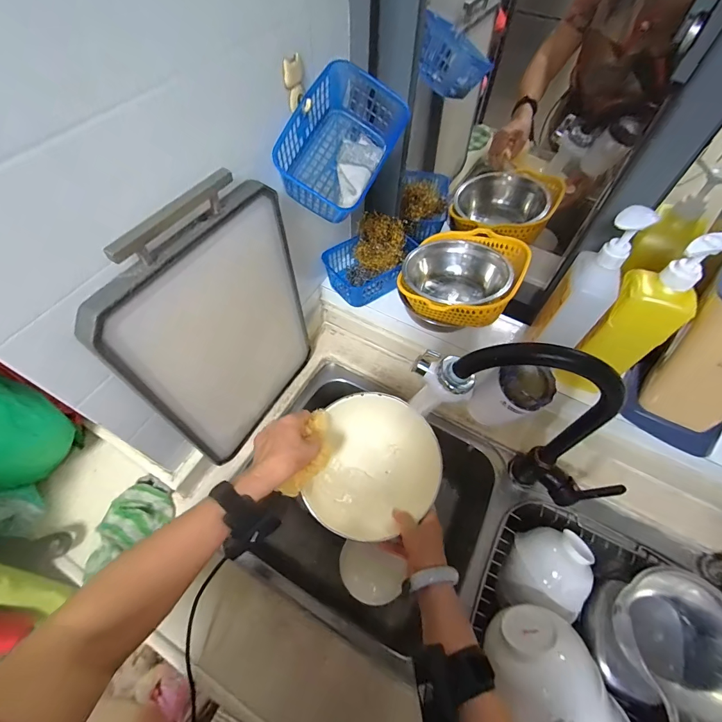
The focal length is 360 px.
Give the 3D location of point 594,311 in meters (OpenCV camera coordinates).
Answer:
(0.316, -0.067, 0.492)

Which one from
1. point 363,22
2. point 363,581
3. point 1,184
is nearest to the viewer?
point 1,184

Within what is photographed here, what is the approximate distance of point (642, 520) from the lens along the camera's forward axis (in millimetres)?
613

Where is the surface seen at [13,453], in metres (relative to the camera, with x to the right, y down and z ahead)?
(-0.439, 0.116, 0.458)

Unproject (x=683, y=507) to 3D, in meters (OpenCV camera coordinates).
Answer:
(0.517, 0.235, 0.582)

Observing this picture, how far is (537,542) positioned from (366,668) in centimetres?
32.3

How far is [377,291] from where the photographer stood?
683 mm

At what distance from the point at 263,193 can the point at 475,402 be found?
359 millimetres

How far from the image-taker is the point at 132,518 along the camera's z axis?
1.784 ft

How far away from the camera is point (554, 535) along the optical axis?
58.7cm

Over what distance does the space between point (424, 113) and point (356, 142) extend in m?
0.414

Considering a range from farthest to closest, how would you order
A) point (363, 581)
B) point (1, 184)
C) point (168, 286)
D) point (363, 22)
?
point (363, 581)
point (363, 22)
point (168, 286)
point (1, 184)

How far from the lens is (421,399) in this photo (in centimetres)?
51.2

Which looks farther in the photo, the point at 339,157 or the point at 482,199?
the point at 482,199

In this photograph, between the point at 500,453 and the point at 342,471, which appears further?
the point at 500,453

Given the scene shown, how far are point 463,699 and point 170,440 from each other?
455mm

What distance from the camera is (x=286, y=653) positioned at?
0.491m

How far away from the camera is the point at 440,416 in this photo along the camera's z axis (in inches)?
27.28

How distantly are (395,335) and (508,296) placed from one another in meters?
0.240

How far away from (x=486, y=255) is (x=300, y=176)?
30.9cm

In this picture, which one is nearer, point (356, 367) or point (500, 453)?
point (500, 453)

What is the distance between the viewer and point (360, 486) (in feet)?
1.875

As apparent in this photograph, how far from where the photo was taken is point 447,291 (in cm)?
64.7
